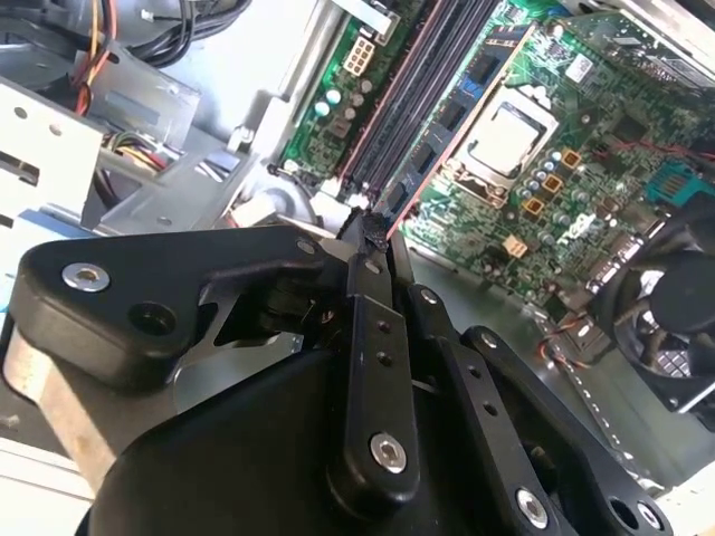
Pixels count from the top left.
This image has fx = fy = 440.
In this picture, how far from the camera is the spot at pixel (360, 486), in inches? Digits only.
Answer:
2.3
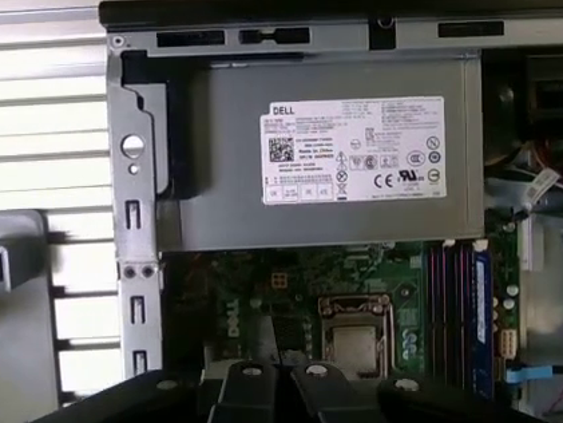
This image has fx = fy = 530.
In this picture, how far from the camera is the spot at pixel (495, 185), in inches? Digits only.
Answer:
15.4
